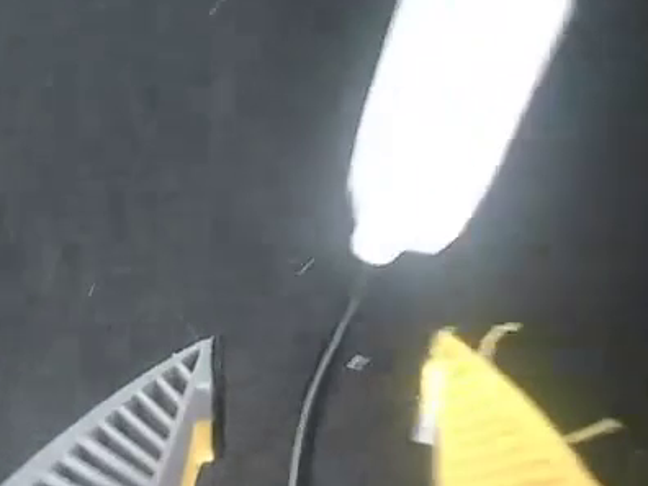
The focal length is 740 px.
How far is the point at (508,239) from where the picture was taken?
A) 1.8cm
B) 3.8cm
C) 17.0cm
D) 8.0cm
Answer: C
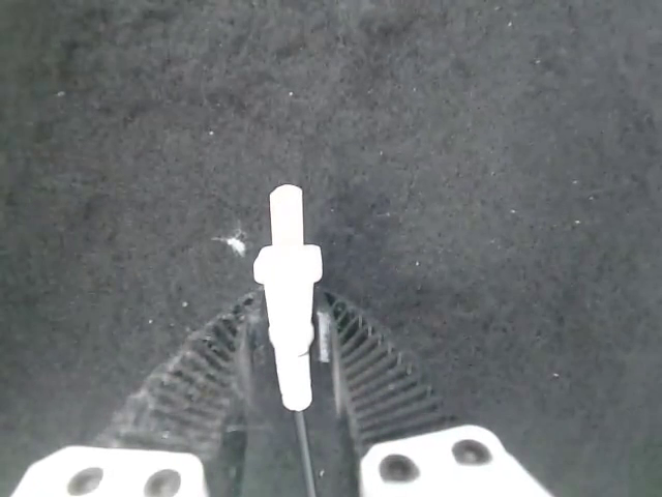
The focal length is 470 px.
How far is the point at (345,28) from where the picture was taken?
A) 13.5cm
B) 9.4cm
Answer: A
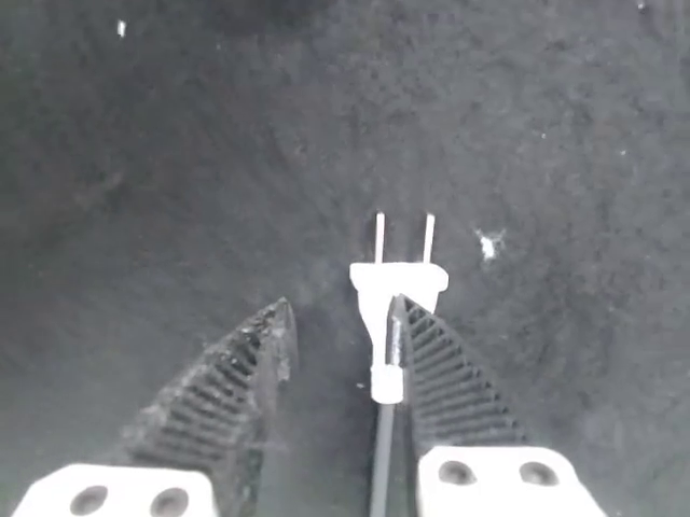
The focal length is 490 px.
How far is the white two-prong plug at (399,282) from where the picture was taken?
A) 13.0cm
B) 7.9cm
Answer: A
